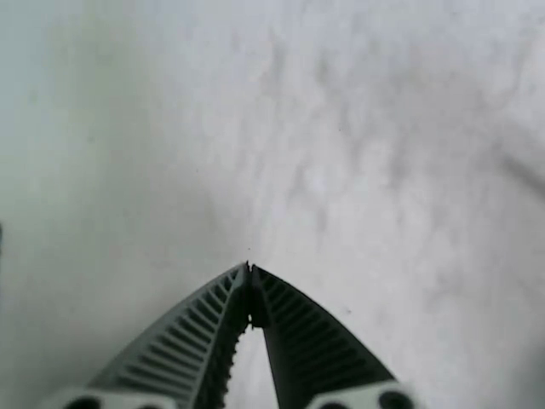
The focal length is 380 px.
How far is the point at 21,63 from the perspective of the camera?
0.631ft

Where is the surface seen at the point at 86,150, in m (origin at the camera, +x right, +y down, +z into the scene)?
(-0.089, -0.026, 0.183)

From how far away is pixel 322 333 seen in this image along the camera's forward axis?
0.097m

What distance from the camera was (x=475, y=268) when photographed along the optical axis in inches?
6.04

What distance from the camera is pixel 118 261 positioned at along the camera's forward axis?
17.7cm

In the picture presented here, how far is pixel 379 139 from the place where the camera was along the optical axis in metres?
0.163

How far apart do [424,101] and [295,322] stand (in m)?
0.111

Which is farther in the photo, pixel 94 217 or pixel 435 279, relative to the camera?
pixel 94 217

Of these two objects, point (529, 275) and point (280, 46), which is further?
point (280, 46)

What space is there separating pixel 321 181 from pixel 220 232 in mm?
50

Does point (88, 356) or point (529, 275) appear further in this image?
point (88, 356)

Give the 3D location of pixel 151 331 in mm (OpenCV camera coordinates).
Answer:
(-29, 30, 93)

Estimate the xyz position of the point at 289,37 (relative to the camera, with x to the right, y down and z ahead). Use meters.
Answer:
(0.007, -0.075, 0.172)

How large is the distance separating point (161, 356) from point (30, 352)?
134mm

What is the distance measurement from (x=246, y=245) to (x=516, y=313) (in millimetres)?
111

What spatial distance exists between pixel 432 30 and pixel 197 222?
13.0cm

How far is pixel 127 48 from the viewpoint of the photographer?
0.184 metres

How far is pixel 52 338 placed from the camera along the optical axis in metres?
0.180

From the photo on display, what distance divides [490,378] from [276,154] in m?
0.124

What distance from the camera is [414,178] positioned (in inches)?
6.27

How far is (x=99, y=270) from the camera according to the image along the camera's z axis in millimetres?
178
